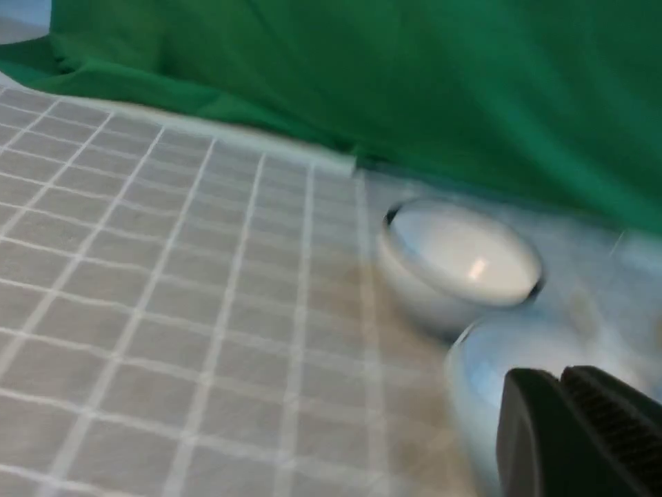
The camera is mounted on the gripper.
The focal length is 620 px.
Seen from the camera, pixel x=374, y=451 lies at a depth of 32 cm.
In camera coordinates, pixel x=17, y=183 has a depth of 43 cm.
From where the picture was taken, pixel x=249, y=325 is about 37 cm away.
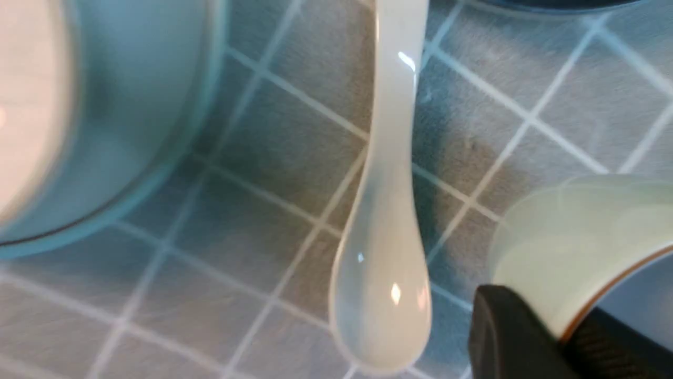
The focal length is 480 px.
Seen from the camera, pixel x=167, y=179 lies at a depth of 18 cm.
In camera coordinates, pixel x=419, y=276 has a depth of 18 cm.
From where the picture was taken, pixel x=613, y=282 is about 10 cm away.
